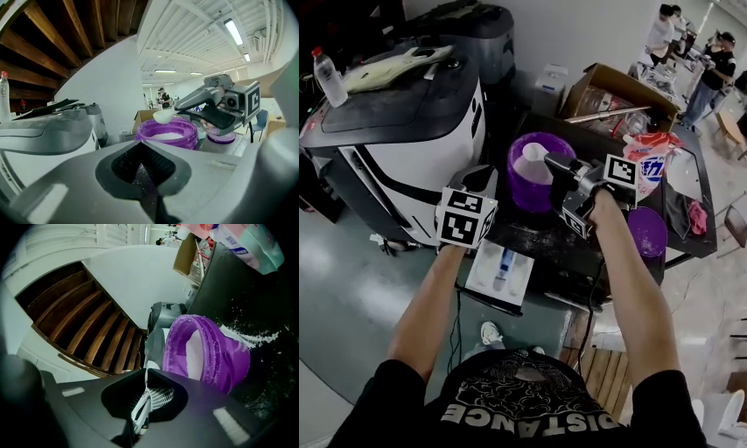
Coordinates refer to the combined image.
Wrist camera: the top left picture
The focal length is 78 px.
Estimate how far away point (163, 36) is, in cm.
155.8
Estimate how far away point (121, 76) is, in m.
1.36
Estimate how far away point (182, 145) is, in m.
0.13
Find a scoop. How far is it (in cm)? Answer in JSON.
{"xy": [165, 115], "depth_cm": 15.6}
